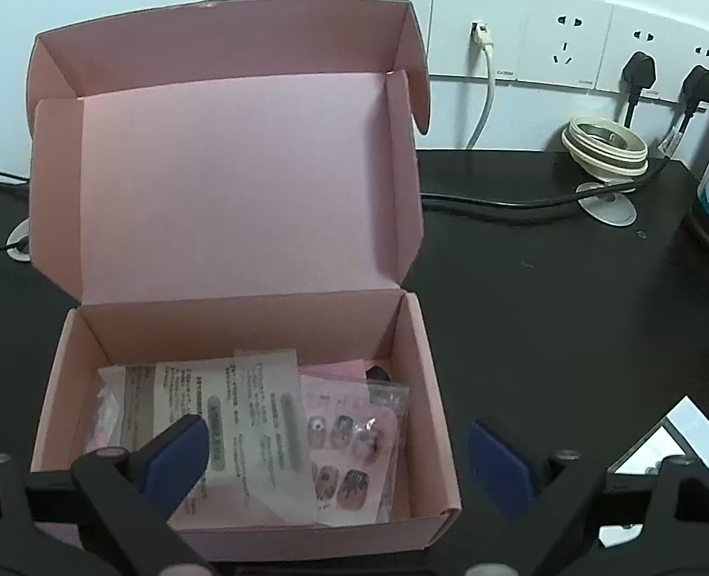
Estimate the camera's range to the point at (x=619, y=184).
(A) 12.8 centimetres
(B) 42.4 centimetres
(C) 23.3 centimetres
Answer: B
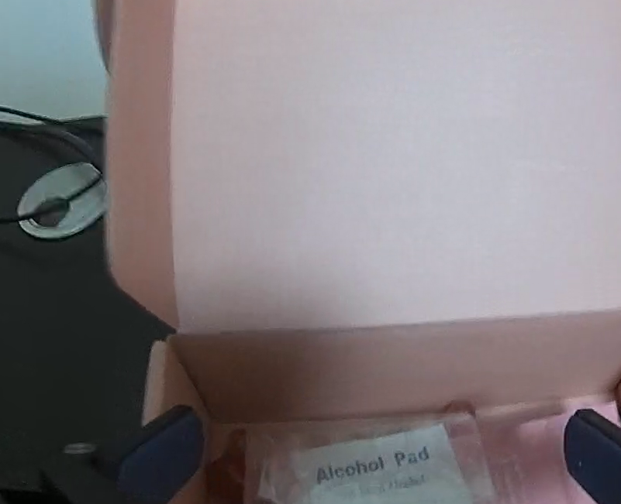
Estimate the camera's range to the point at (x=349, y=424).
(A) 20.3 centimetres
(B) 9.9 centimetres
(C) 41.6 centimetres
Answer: A
